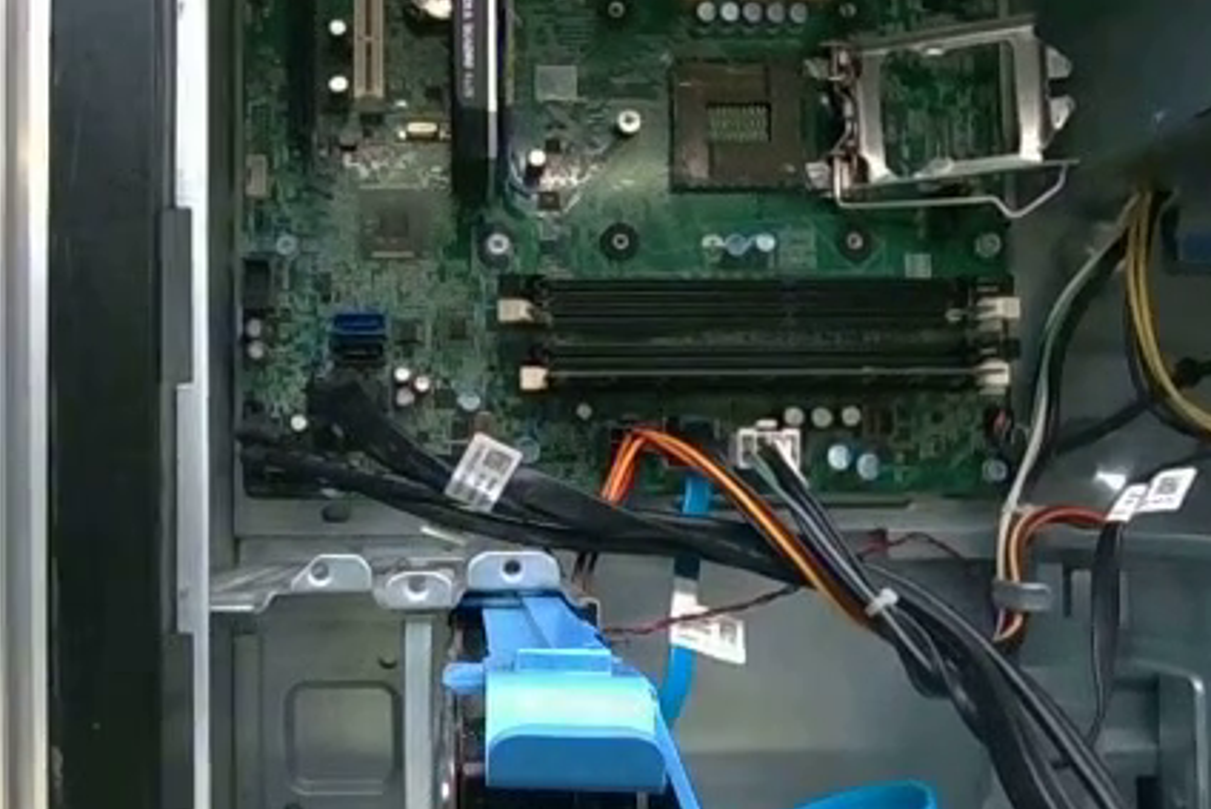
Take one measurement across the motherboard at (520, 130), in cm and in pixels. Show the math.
Physical size ~ 24.2 cm
Edge pixels: (244, 130), (1018, 130)
Size in pixels = 1018 - 244 = 774 px
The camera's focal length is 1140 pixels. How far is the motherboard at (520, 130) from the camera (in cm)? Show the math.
Distance from the camera = focal length * physical size / size in pixels = 1140 * 24.2 / 774 = 35.6 cm
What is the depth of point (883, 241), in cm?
36.0
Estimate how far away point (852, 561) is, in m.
0.302
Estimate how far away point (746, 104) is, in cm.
35.9
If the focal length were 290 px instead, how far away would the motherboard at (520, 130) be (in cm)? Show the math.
Distance from the camera = focal length * physical size / size in pixels = 290 * 24.2 / 774 = 9.1 cm
